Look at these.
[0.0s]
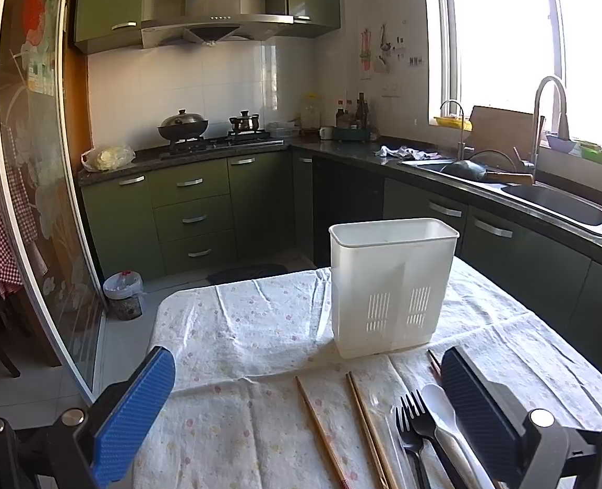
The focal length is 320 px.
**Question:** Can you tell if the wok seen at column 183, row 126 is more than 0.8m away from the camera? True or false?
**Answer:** True.

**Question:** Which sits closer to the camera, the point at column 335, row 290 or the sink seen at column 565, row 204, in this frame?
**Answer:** The point at column 335, row 290.

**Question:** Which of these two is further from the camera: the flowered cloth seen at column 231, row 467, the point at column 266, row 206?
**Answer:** The point at column 266, row 206.

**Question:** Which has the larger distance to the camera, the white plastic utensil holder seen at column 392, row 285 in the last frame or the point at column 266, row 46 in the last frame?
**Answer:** The point at column 266, row 46 in the last frame.

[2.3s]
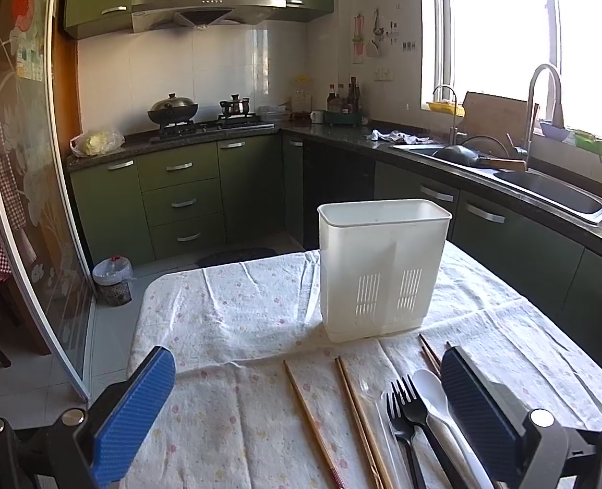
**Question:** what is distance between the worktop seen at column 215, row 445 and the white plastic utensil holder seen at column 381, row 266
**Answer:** 0.25m.

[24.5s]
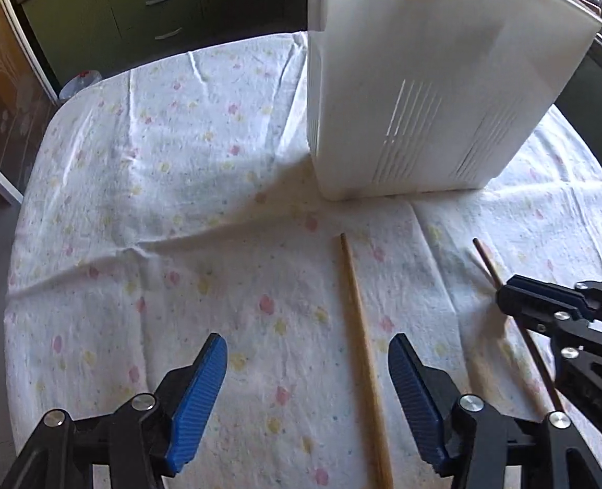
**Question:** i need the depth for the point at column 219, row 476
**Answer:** 0.13m.

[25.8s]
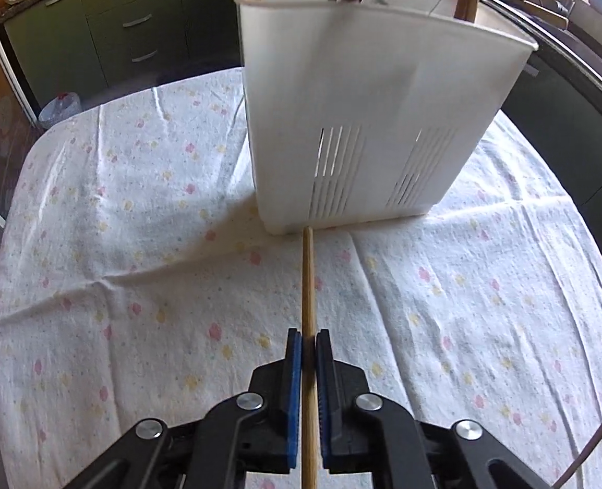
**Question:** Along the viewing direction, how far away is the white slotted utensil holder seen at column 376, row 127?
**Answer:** 0.15m.

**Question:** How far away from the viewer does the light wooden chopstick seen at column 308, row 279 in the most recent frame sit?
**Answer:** 0.14m.

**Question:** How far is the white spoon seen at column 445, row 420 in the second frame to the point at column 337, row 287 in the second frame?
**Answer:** 0.19m.

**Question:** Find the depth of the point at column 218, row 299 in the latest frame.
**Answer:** 0.20m.

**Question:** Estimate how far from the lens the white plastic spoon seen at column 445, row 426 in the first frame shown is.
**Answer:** 0.27m.

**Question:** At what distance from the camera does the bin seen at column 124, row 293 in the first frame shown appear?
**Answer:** 1.58m.

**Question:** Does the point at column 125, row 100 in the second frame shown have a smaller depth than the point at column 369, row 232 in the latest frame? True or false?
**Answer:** False.

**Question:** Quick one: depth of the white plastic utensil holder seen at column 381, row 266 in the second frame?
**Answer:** 0.34m.

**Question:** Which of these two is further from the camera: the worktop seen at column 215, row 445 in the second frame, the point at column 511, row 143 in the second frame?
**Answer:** The point at column 511, row 143 in the second frame.

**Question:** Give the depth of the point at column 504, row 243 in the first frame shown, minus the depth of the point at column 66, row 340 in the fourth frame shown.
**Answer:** 0.57m.

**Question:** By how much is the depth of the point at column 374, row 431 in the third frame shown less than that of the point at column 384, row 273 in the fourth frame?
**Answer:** 0.07m.

